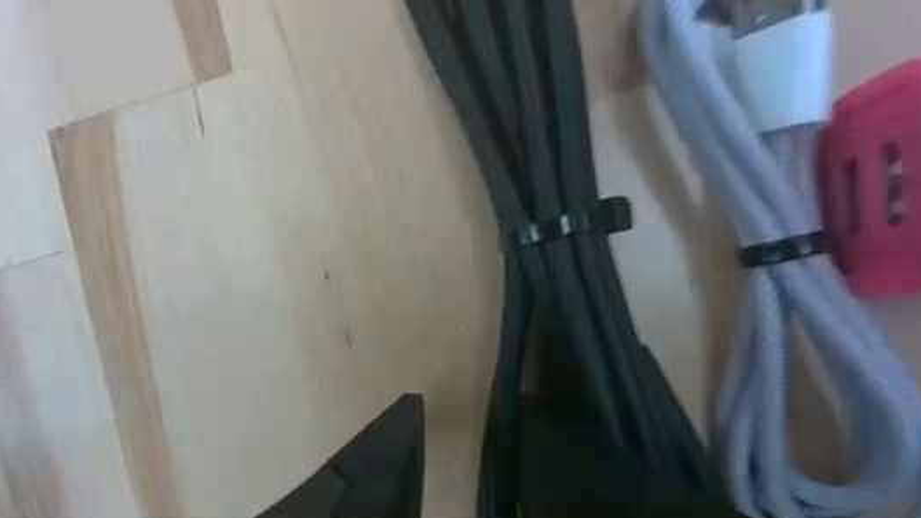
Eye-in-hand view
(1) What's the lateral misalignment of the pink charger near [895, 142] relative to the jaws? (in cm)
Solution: 5.6 centimetres right.
